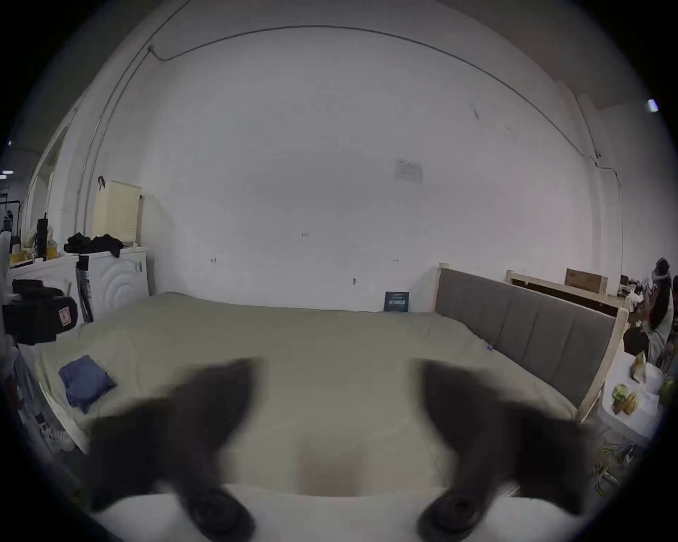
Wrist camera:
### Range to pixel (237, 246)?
About 1207 mm.

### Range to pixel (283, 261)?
About 1244 mm.

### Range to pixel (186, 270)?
About 1195 mm.

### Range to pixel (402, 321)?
About 1079 mm.

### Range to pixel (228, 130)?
About 1082 mm.

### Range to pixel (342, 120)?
About 1141 mm.

